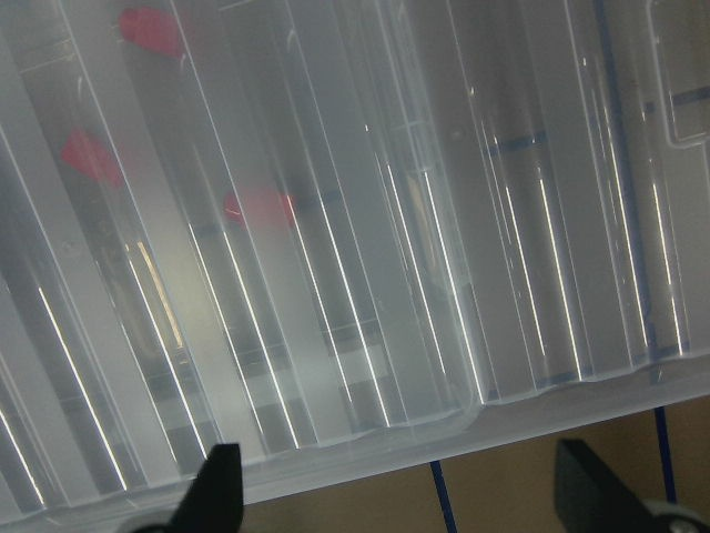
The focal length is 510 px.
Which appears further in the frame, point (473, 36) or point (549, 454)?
point (549, 454)

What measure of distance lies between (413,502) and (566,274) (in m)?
0.350

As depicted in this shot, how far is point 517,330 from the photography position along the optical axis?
33.0 cm

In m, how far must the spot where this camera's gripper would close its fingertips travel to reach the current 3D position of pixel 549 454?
0.448

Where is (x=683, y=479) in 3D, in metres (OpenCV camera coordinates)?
(0.346, 0.232, 0.546)

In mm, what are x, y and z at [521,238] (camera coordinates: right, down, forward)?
(99, -15, 317)

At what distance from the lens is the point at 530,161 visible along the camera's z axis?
30.6cm

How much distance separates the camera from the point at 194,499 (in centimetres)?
11.4

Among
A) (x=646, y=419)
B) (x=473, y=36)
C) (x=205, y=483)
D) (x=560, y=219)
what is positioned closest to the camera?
(x=205, y=483)

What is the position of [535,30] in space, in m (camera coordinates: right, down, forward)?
(0.098, -0.132, 0.291)

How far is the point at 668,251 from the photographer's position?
12.48 inches

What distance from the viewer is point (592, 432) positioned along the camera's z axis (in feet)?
1.754

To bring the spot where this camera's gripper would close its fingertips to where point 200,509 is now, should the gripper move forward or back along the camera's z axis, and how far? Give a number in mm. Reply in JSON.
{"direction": "back", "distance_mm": 49}

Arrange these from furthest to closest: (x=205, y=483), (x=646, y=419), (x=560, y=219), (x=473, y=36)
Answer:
1. (x=646, y=419)
2. (x=560, y=219)
3. (x=473, y=36)
4. (x=205, y=483)

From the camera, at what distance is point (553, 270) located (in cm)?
32.1

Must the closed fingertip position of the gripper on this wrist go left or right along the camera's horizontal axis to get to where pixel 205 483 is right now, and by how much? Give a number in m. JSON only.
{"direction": "left", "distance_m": 0.048}

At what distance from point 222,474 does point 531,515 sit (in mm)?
533

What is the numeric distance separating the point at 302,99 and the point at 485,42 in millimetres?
112

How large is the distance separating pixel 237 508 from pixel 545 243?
24.4 centimetres

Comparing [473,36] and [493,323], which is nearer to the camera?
[473,36]

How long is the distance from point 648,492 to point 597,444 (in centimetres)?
8.4

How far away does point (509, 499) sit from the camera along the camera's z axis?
553mm

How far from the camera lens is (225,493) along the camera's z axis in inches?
5.06

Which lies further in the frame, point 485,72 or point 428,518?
point 428,518

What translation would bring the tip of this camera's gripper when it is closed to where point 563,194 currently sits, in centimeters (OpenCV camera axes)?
(11.1, -10.1, 15.1)

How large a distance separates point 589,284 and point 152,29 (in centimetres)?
31.0

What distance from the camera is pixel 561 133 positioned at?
30.3cm
